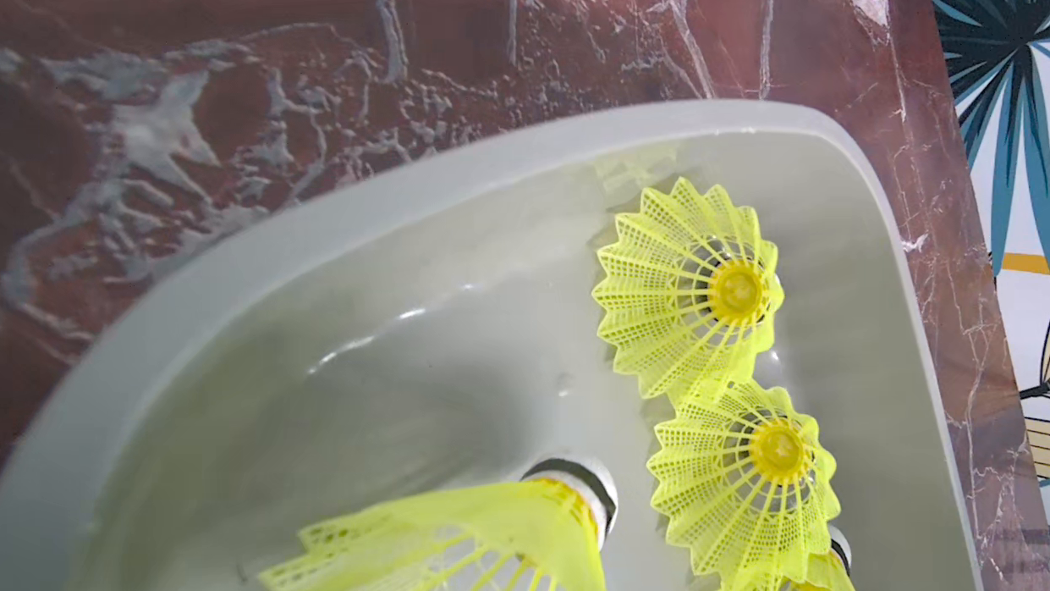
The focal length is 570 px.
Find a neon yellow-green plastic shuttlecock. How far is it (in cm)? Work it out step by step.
Pixel: (689, 293)
Opposite edges: (605, 313), (777, 255)
Span in the image = √((777 − 605)² + (313 − 255)²) = 182 px
True span ≈ 5.9 cm
Distance from the camera = focal length × true span / span in the image = 570 × 5.9 / 182 = 18.5 cm
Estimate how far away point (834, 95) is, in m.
0.33
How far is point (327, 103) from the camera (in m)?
0.15
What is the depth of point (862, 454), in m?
0.25
